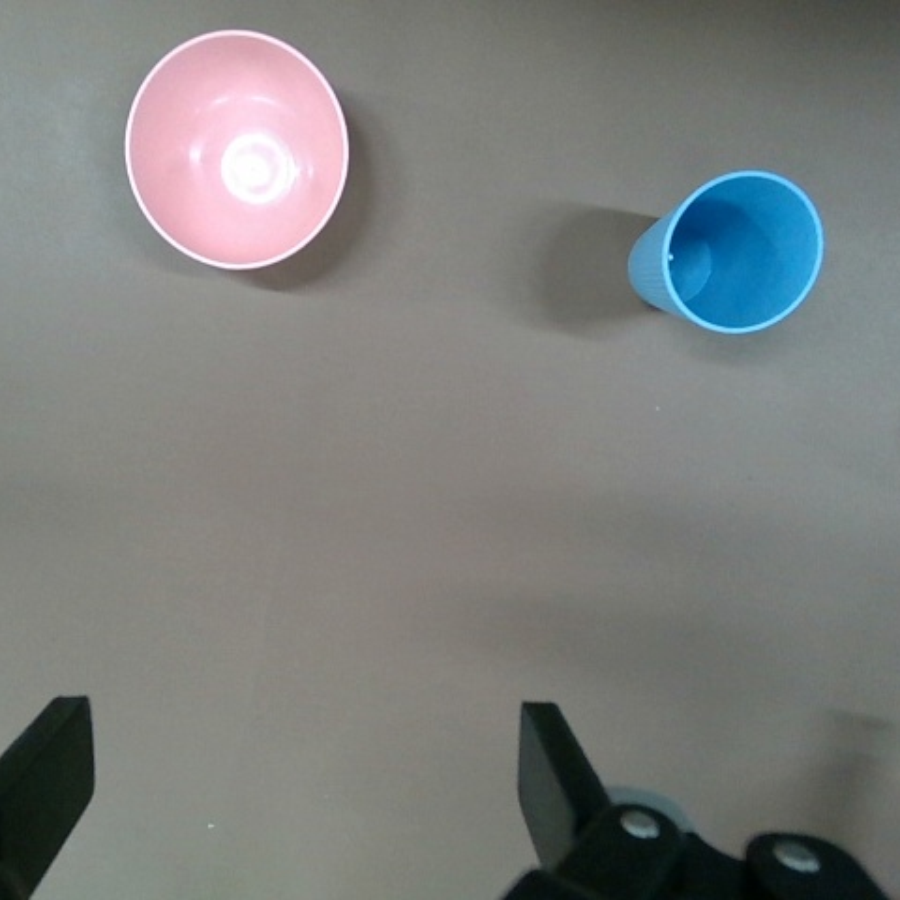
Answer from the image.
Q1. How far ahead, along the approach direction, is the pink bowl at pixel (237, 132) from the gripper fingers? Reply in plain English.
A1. Looking down the gripper's axis, the fingertips are behind the pink bowl by 0.344 m.

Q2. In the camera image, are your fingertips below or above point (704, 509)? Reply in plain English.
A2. In the camera image, the fingertips are below point (704, 509).

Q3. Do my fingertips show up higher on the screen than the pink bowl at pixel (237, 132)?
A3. No.

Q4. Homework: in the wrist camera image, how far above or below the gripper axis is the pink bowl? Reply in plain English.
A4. In the wrist camera image, the vertical offset of the pink bowl from the gripper's pointing line is 0.234 m up.

